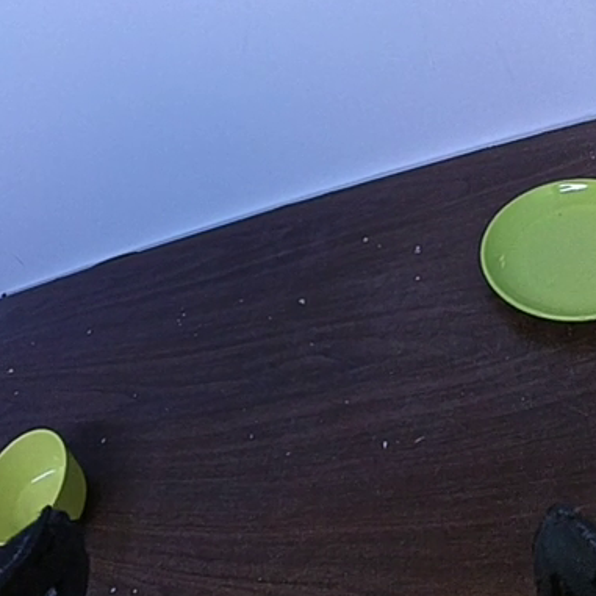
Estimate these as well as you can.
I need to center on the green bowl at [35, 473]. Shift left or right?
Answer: left
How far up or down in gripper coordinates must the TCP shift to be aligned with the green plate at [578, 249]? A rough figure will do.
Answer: down: 5 cm
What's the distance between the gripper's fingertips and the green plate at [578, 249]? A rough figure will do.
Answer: 34 cm
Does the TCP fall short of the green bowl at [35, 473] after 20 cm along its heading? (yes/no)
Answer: yes
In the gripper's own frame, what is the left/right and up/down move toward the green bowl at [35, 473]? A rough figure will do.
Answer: left: 24 cm; down: 26 cm
